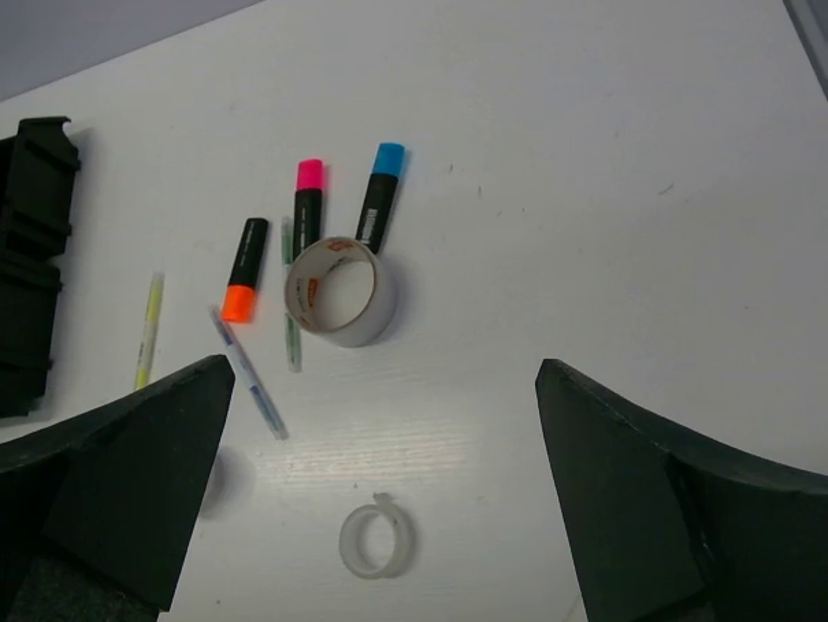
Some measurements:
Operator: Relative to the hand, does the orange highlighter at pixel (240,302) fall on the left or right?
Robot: Left
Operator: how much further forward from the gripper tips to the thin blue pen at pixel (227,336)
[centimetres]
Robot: 21 centimetres
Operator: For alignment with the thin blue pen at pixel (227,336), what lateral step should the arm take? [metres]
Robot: 0.16 metres left
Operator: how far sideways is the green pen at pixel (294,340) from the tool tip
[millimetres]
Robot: 91 millimetres left
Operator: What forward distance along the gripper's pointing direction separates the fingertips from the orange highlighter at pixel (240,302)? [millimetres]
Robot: 236 millimetres
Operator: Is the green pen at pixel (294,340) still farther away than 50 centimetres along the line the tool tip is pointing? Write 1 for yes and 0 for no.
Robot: 0
